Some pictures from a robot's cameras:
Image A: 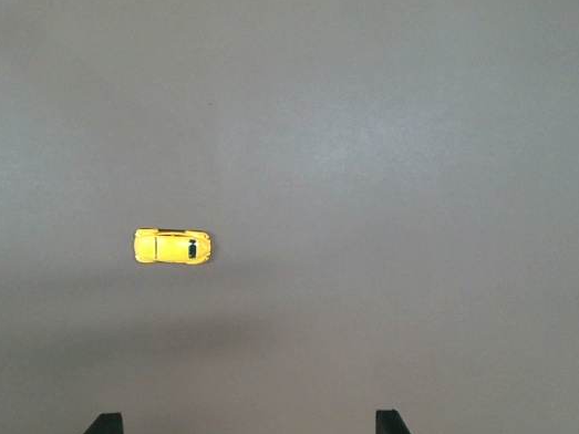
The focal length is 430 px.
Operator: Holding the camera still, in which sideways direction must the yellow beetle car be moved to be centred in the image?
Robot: Right.
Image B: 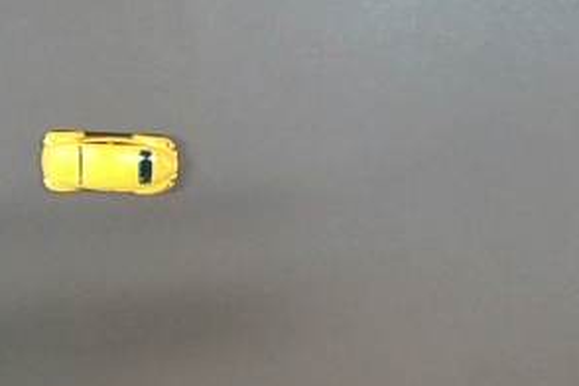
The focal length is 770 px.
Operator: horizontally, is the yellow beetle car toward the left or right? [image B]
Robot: Left.
